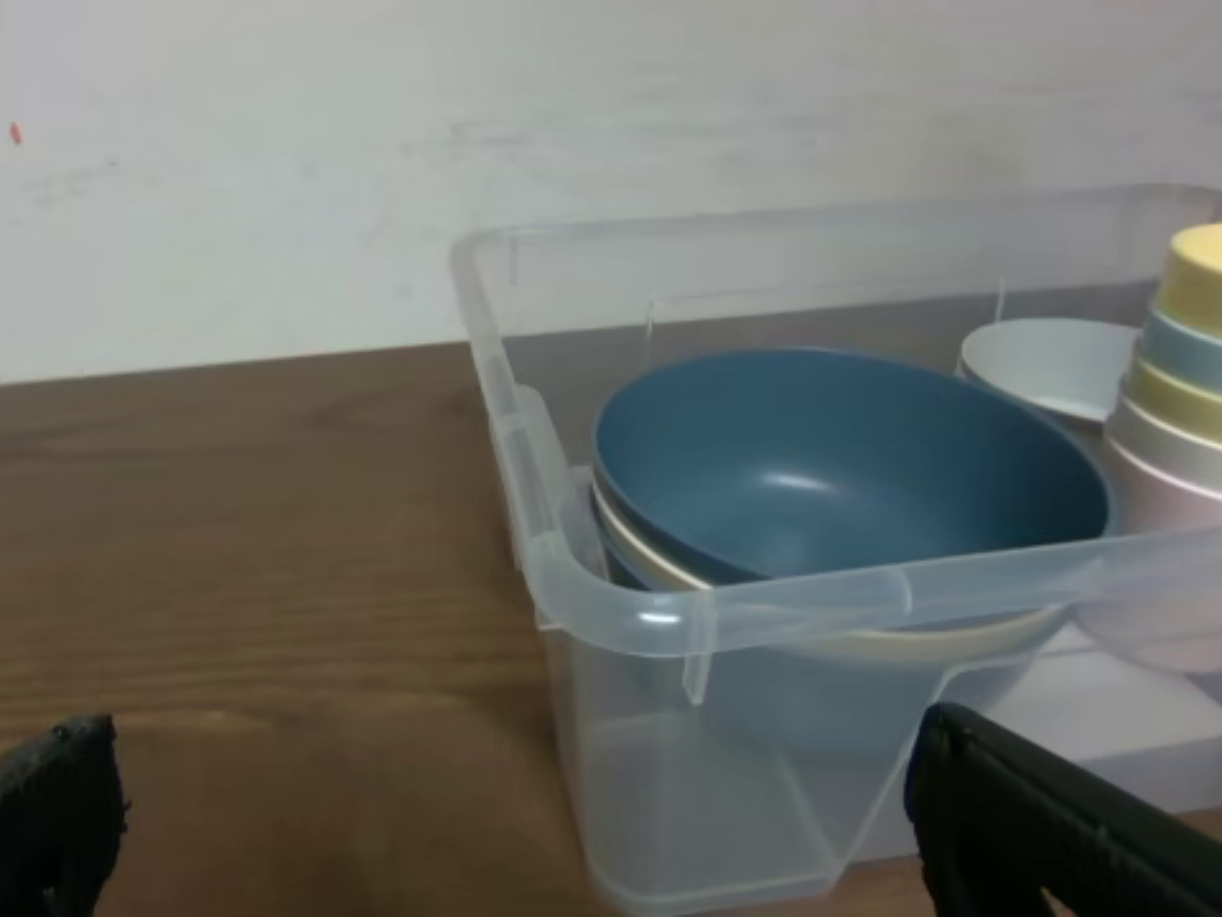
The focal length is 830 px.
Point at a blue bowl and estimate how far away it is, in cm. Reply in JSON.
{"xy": [793, 459], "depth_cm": 35.3}
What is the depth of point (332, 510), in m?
0.441
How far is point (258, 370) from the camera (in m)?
0.598
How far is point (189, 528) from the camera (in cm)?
43.3
